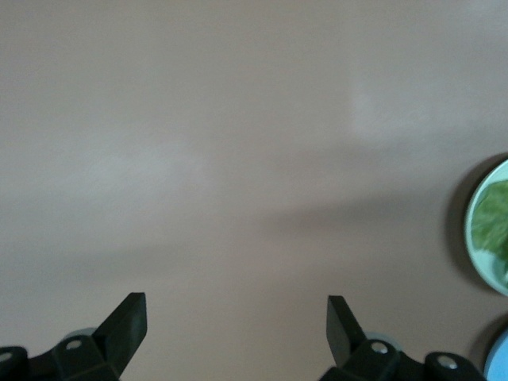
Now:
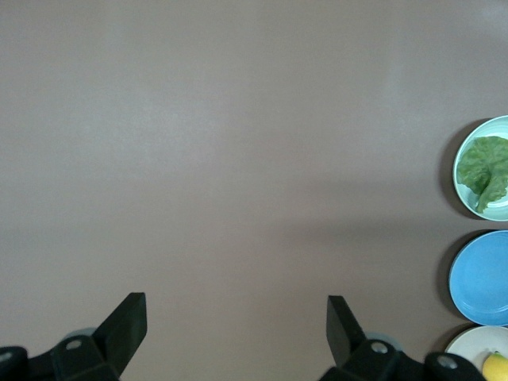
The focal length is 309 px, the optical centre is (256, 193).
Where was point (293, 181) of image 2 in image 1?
[228, 290]
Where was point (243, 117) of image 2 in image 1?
[140, 212]
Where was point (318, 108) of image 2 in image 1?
[247, 182]
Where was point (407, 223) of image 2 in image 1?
[405, 325]
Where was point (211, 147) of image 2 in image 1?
[102, 260]
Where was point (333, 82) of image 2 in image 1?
[263, 143]
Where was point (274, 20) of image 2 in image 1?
[161, 68]
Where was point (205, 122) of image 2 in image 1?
[87, 227]
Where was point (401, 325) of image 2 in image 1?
out of view
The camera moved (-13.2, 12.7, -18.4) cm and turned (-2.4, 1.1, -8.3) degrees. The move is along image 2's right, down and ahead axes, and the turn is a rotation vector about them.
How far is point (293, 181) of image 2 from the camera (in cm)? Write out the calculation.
In image 1: (228, 290)
Lens distortion: small
Without the rotation = (228, 290) rotated by (2.4, -1.1, 8.3) degrees = (210, 271)
Shift in y = 271 − 181 = 90 px
Pixels from centre = 271 − 193 = 78 px
Depth = (focal length × move down − pixels from centre × move ahead) / shift = (309 × 12.7 − 78 × (-18.4)) / 90 = (3924.3 − (-1435.2)) / 90 = 5359.5 / 90 = 59.5 cm
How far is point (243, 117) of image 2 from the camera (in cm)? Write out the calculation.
In image 1: (140, 212)
Lens distortion: small
Without the rotation = (140, 212) rotated by (2.4, -1.1, 8.3) degrees = (133, 182)
Shift in x = 133 − 243 = -110 px
Pixels from centre = 133 − 256 = -123 px
Depth = (focal length × move right − pixels from centre × move ahead) / shift = (309 × (-13.2) − (-123) × (-18.4)) / (-110) = (-4078.8 − 2263.2) / (-110) = -6342 / (-110) = 57.7 cm
